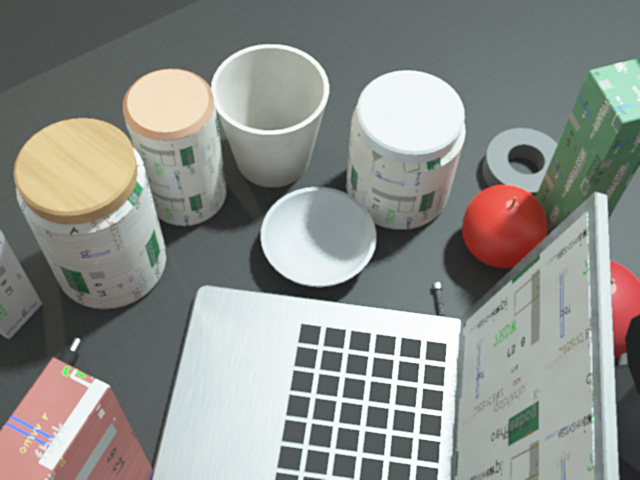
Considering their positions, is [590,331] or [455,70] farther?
[455,70]

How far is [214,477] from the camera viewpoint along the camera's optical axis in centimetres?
58.7

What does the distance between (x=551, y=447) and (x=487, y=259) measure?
22.0 centimetres

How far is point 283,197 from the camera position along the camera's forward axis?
692 mm

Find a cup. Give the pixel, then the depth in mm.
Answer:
(271,104), 734 mm

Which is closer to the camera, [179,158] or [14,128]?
[179,158]

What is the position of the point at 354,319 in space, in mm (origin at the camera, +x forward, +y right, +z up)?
(651, 26, -60)

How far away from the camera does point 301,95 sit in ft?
2.34

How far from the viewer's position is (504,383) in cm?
54.5

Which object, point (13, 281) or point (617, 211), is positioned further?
point (617, 211)

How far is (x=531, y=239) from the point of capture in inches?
25.51

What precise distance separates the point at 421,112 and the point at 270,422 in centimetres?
25.2

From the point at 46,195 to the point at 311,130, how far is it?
0.21 m

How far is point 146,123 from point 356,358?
0.23 metres

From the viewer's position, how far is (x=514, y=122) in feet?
2.52

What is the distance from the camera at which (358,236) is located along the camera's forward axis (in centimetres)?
69.2

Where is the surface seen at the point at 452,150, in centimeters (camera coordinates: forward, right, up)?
(64.0, 9.9, 6.7)

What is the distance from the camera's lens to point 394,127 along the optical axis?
62.9 cm

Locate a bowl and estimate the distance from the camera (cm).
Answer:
[318,236], 69.8 cm
